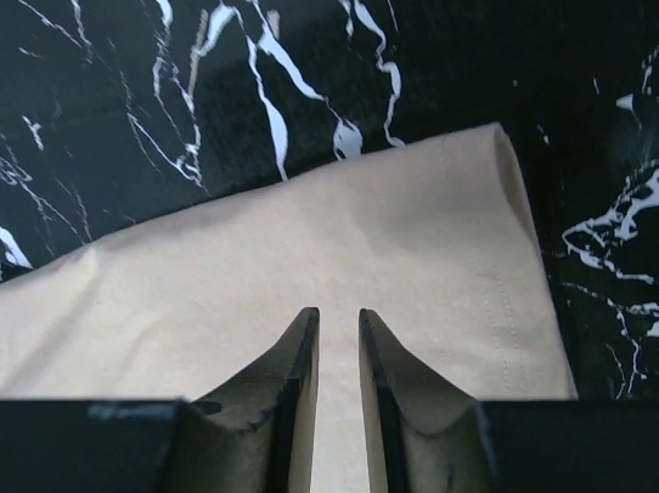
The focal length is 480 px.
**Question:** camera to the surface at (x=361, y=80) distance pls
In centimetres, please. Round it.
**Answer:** Close to 16 centimetres.

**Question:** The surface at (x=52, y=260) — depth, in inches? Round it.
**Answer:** 10 inches.

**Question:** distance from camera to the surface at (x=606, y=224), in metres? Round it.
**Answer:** I'd say 0.14 metres.

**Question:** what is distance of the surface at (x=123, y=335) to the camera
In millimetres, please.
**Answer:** The surface at (x=123, y=335) sits about 262 millimetres away.

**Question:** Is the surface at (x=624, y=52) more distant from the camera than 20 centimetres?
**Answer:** No.

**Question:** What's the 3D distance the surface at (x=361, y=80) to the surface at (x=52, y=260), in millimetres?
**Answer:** Estimated: 204 millimetres.

